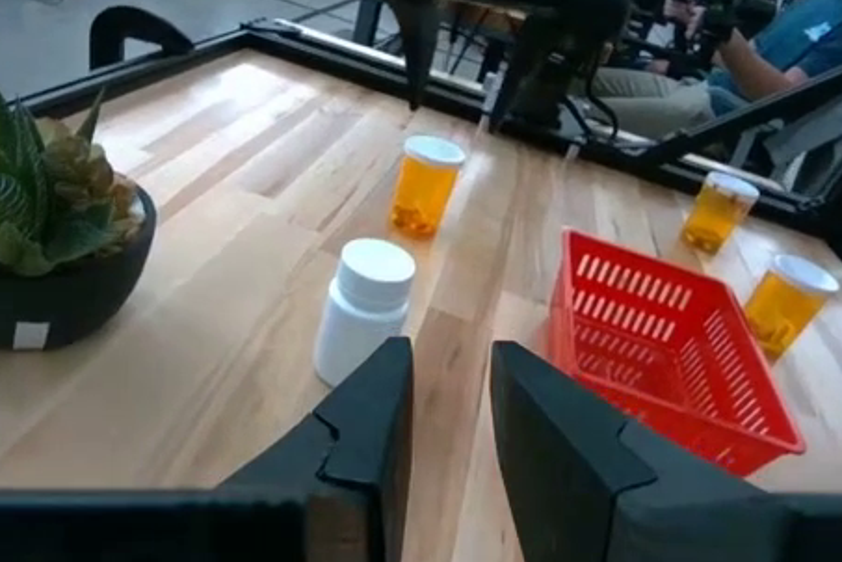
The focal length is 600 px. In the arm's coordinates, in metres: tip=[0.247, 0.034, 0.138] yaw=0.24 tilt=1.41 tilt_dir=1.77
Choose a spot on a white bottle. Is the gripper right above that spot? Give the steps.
White bottle: pixel (365, 317)
Going straight down, the gripper lands: below the picture
Offset right in the picture ≈ -0.007 m
Offset up in the picture ≈ 0.142 m
Picture right, in the arm's axes = (cos(yaw), sin(yaw)) = (cos(0.24), sin(0.24)) = (0.971, 0.238)
Picture up, in the arm's axes = (-sin(yaw), cos(yaw)) = (-0.238, 0.971)
Move = offset right · picture right + offset up · picture up = -0.007 · (0.971, 0.238) + 0.142 · (-0.238, 0.971) = (-0.041, 0.136) m
Goal = tip + move = (0.247, 0.034) + (-0.041, 0.136) = (0.206, 0.170) m
Distance to move = √((-0.041)² + 0.136²) = 0.142 m
Lined up (within 0.02 m)? 0.142 ≥ 0.02, so no
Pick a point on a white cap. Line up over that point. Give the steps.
White cap: pixel (430, 149)
Going straight down, the gripper lands: below the picture
Offset right in the picture ≈ 0.023 m
Offset up in the picture ≈ 0.326 m
Picture right, in the arm's axes = (cos(yaw), sin(yaw)) = (cos(0.24), sin(0.24)) = (0.971, 0.238)
Picture up, in the arm's axes = (-sin(yaw), cos(yaw)) = (-0.238, 0.971)
Move = offset right · picture right + offset up · picture up = 0.023 · (0.971, 0.238) + 0.326 · (-0.238, 0.971) = (-0.055, 0.322) m
Goal = tip + move = (0.247, 0.034) + (-0.055, 0.322) = (0.192, 0.356) m
Distance to move = √((-0.055)² + 0.322²) = 0.327 m
Lined up before moving (within 0.02 m)? 0.327 ≥ 0.02, so no
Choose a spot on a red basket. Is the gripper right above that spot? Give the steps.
Red basket: pixel (649, 335)
Going straight down, the gripper lands: below the picture
Offset right in the picture ≈ 0.189 m
Offset up in the picture ≈ 0.244 m
Picture right, in the arm's axes = (cos(yaw), sin(yaw)) = (cos(0.24), sin(0.24)) = (0.971, 0.238)
Picture up, in the arm's axes = (-sin(yaw), cos(yaw)) = (-0.238, 0.971)
Move = offset right · picture right + offset up · picture up = 0.189 · (0.971, 0.238) + 0.244 · (-0.238, 0.971) = (0.125, 0.282) m
Goal = tip + move = (0.247, 0.034) + (0.125, 0.282) = (0.372, 0.316) m
Distance to move = √(0.125² + 0.282²) = 0.308 m
Lined up (within 0.02 m)? 0.308 ≥ 0.02, so no
